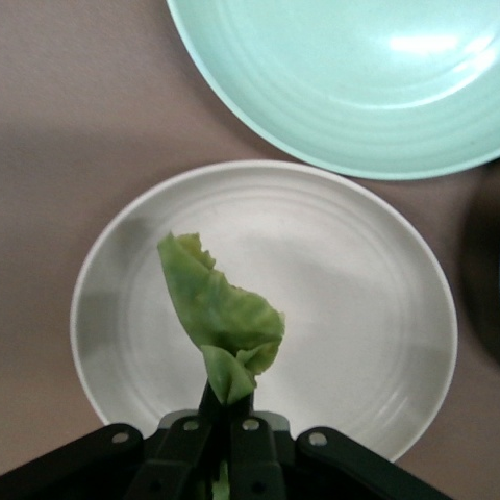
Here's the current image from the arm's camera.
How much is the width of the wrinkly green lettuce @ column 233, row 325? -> The wrinkly green lettuce @ column 233, row 325 is roughly 2.7 centimetres across.
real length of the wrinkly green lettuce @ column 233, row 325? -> The longest measurement of the wrinkly green lettuce @ column 233, row 325 is around 5.6 centimetres.
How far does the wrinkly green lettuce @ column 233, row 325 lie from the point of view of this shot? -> Measured from the camera, the wrinkly green lettuce @ column 233, row 325 is 13.5 centimetres away.
